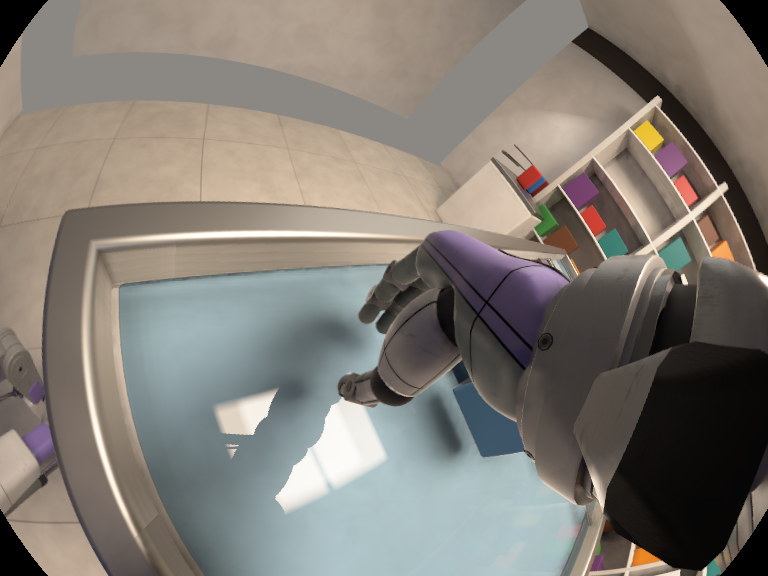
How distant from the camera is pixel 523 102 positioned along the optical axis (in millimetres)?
2369

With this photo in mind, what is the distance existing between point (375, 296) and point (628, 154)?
301.0cm

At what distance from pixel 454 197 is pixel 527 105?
5.778 feet

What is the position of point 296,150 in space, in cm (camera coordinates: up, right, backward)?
(97.5, -62.1, -165.2)

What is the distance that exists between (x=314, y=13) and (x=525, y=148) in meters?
2.866

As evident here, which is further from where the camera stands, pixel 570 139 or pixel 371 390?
pixel 570 139

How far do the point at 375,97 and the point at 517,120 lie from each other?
201.7 centimetres

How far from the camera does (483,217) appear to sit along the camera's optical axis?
205.0 cm

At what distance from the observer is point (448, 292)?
92mm

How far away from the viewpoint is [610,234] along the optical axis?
5.136 feet

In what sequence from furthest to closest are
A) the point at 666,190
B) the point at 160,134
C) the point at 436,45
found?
the point at 436,45
the point at 666,190
the point at 160,134

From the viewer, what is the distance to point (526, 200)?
176.1 cm

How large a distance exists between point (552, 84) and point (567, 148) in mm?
880

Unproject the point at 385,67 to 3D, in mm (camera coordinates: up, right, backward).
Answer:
(2986, 20, -2752)

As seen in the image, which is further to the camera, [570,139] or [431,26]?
[431,26]

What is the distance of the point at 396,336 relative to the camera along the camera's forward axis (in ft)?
0.321

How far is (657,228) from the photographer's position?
1.480 meters

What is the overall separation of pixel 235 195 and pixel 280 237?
4.221 ft

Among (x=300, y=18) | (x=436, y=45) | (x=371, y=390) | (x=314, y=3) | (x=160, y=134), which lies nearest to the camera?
(x=371, y=390)

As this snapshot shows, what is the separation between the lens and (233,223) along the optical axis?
0.159m

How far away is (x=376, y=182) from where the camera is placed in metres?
2.041

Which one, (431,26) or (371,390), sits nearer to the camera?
(371,390)

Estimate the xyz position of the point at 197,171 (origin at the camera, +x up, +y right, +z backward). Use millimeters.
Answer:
(619, -991, -1082)
